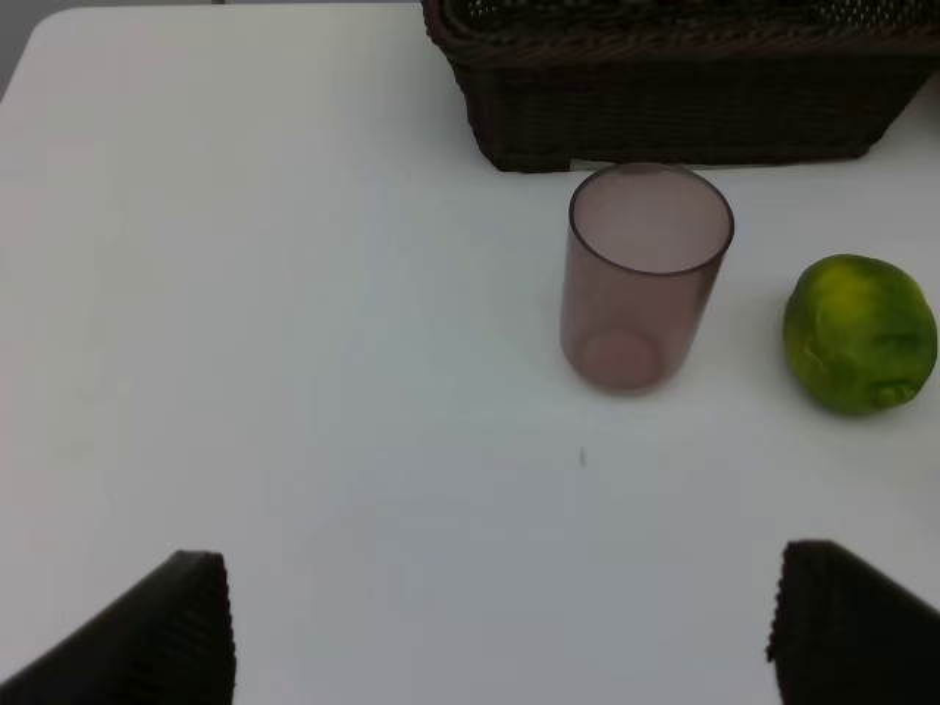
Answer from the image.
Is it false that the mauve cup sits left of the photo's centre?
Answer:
yes
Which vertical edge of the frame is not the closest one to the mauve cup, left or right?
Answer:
left
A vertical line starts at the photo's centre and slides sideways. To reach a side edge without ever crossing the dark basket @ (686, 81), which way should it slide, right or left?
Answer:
left
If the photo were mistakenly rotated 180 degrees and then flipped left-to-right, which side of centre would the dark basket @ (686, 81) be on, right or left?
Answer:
right
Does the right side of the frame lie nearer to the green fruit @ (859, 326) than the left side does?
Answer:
yes
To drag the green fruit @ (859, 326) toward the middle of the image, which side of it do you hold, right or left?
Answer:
left
